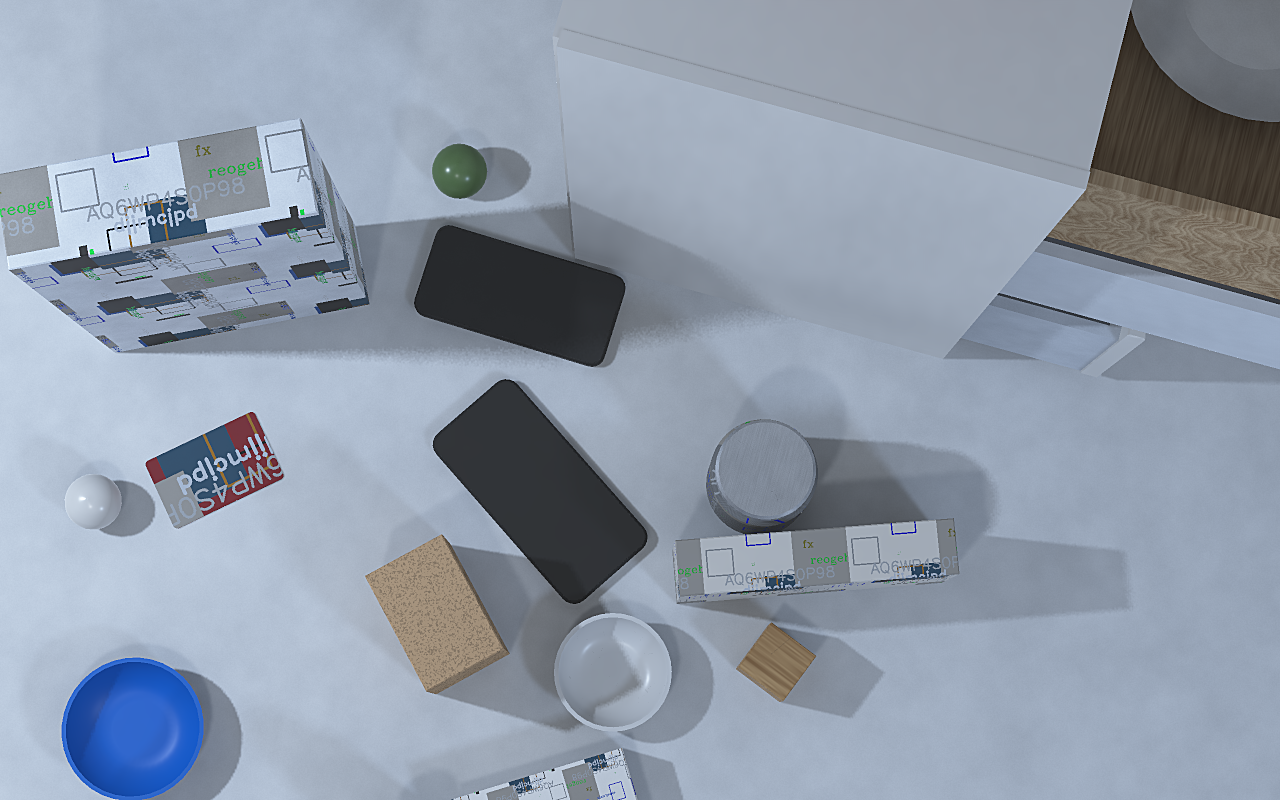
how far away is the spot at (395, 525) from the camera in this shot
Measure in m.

Approximately 1.6 meters.

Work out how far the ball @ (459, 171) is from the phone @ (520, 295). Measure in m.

Approximately 0.1 meters.

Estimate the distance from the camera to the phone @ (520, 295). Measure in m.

Approximately 1.6 meters.

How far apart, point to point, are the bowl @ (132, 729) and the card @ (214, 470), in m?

Approximately 0.2 meters.

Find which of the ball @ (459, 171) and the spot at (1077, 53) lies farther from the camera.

The ball @ (459, 171).

